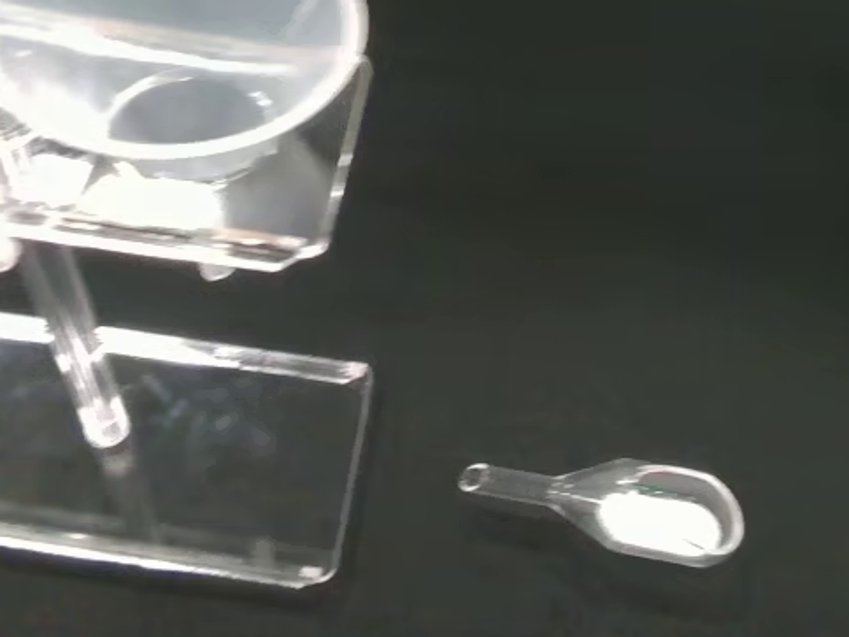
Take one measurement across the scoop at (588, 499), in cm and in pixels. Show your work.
Actual size ≈ 10.9 cm
Edges: (460, 477), (744, 527)
Size in the image = sqrt((744 - 460)^2 + (527 - 477)^2) = 288 px
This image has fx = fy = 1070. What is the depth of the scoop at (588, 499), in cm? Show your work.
Depth = focal length * actual size / size in the image = 1070 * 10.9 / 288 = 40.5 cm
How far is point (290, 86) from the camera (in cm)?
26.7
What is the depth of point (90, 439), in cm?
41.9
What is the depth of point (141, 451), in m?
0.42
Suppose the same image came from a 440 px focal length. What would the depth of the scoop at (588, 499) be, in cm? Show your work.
Depth = focal length * actual size / size in the image = 440 * 10.9 / 288 = 16.7 cm
